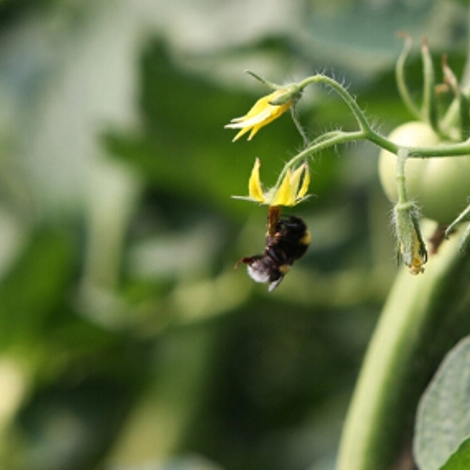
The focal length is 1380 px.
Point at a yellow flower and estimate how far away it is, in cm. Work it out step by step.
Pixel: (284, 188)
Edge pixels: (236, 197), (309, 183)
Apparent size = √((309 - 236)² + (197 - 183)²) = 74 px
Physical size ≈ 1.5 cm
Distance from the camera = focal length × physical size / apparent size = 1380 × 1.5 / 74 = 28.0 cm
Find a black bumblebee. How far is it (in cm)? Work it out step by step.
Pixel: (279, 251)
Edge pixels: (256, 281), (302, 220)
Apparent size = √((302 - 256)² + (281 - 220)²) = 76 px
Physical size ≈ 1.7 cm
Distance from the camera = focal length × physical size / apparent size = 1380 × 1.7 / 76 = 30.9 cm
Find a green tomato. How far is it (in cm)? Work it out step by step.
Pixel: (431, 175)
Edge pixels: (390, 137), (469, 200)
Apparent size = √((469 - 390)² + (200 - 137)²) = 101 px
Physical size ≈ 2.3 cm
Distance from the camera = focal length × physical size / apparent size = 1380 × 2.3 / 101 = 31.4 cm
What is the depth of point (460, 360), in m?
0.34
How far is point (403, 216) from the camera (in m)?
0.28
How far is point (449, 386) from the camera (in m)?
0.34
